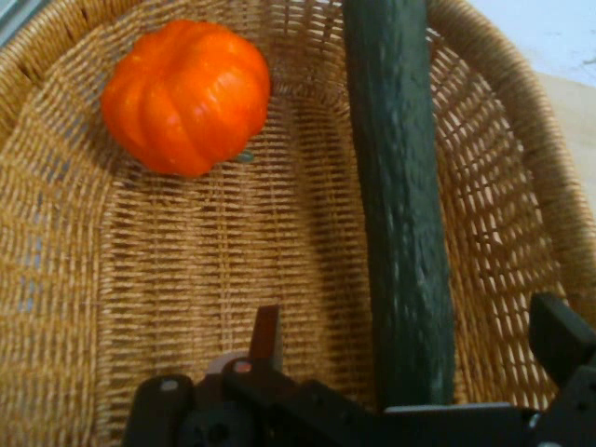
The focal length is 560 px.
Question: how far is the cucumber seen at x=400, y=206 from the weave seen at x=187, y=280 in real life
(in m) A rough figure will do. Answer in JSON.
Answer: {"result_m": 0.12}

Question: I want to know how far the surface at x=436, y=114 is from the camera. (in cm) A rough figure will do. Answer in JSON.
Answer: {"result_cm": 31}

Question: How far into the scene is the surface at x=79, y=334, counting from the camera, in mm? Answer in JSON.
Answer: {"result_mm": 263}

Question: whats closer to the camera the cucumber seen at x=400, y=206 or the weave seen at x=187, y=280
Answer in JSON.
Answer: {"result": "cucumber"}

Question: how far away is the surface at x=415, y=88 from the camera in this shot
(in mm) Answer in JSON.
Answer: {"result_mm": 229}

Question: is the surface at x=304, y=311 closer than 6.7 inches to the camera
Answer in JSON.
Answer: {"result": false}

